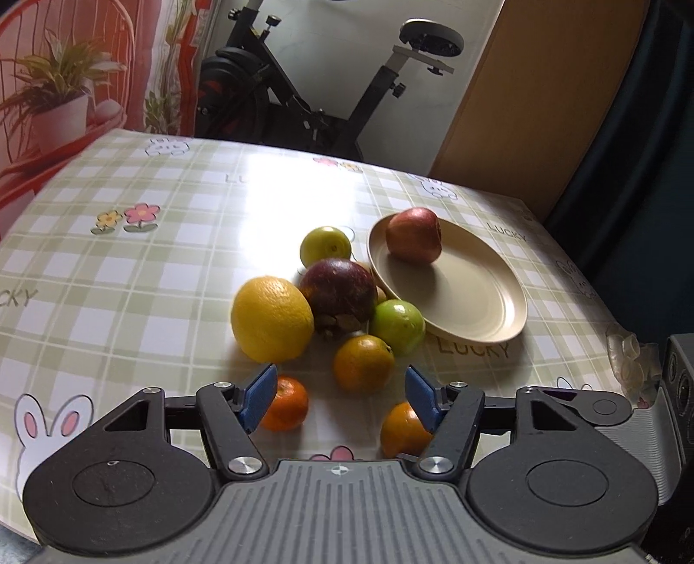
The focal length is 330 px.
Query: For a person standing opposite the camera and facing it, which side of the red apple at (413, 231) is the orange at (287, 410) on from their point of view, right or left?
Result: Right
Query: Drawing a vertical divider line midway between the red apple and the orange at (287, 410), which side of it is the red apple on, left or right?
Result: Right
Query: Under the convention that brightness falls off with distance from the lens in a depth image, which object shows up more brightly, the orange at (287, 410) or the red apple?
Result: The orange
